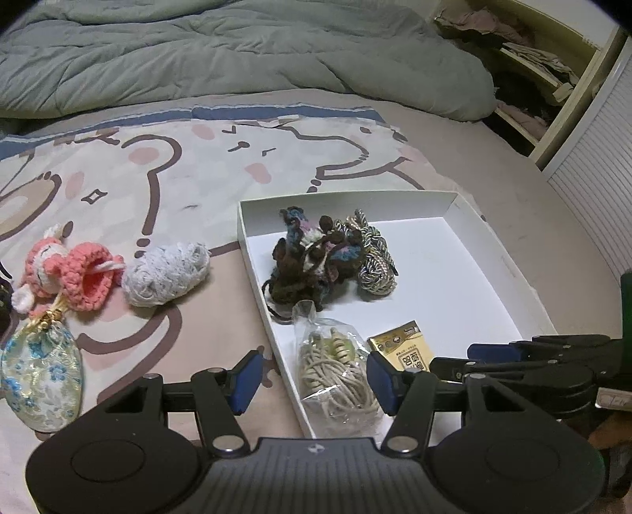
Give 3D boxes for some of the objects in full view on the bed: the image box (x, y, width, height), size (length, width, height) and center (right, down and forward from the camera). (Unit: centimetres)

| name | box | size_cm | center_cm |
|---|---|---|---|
| white yarn ball | [121, 243, 89, 64] | [7.8, 3.7, 4.0] | [-12.5, 1.6, 22.6] |

